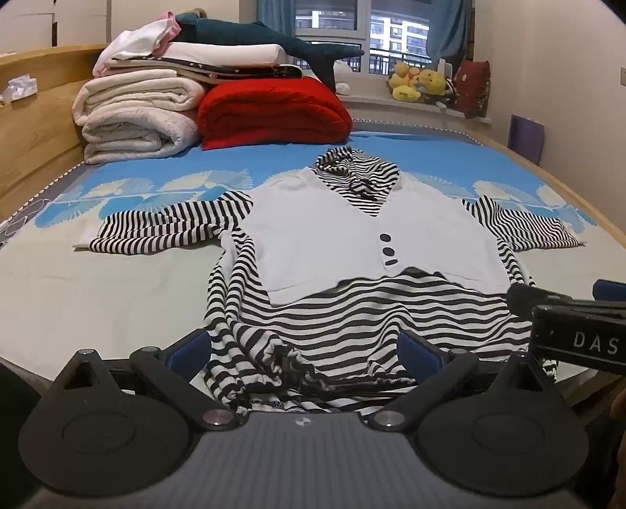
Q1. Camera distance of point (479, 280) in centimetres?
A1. roughly 39 centimeters

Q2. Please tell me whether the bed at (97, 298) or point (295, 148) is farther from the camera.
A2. point (295, 148)

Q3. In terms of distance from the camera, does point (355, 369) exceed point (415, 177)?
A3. no

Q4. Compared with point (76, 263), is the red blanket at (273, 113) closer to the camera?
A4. no

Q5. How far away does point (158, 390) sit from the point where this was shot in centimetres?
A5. roughly 7 centimeters

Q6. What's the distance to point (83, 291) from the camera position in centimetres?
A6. roughly 38 centimeters

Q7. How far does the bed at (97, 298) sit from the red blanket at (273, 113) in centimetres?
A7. roughly 86 centimeters

